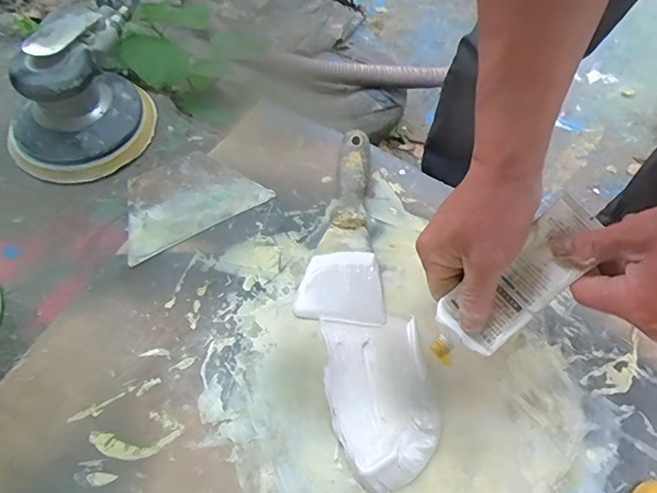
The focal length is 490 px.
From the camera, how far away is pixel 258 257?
434 millimetres

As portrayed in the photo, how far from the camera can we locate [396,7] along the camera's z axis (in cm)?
121.5

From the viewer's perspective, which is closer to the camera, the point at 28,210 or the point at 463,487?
the point at 463,487

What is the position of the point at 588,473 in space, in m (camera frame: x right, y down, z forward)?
(0.193, 0.169, 0.361)

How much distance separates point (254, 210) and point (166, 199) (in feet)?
0.267

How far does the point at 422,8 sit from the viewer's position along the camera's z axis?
4.006 feet

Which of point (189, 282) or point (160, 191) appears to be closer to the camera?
point (189, 282)

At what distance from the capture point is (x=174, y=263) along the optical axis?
1.389 feet

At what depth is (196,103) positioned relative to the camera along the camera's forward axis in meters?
0.657

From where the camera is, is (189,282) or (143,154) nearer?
(189,282)

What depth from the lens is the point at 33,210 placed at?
450 mm

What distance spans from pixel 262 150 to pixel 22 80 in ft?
0.712

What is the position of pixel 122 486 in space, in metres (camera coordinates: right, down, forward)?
(-0.144, 0.167, 0.339)

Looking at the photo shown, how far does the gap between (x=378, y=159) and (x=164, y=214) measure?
0.217 m

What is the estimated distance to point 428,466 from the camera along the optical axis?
0.354 m

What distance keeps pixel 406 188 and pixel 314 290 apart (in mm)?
150

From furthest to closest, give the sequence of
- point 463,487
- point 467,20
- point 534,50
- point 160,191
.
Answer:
1. point 467,20
2. point 160,191
3. point 463,487
4. point 534,50

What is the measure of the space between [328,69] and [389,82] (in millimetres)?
120

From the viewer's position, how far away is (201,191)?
462 mm

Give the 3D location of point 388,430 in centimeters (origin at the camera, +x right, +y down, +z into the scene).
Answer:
(4.4, 13.5, 35.8)

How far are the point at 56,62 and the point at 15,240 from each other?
0.162m

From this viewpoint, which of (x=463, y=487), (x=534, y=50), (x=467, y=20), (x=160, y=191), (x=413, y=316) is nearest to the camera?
(x=534, y=50)

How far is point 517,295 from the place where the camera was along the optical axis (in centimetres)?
34.7
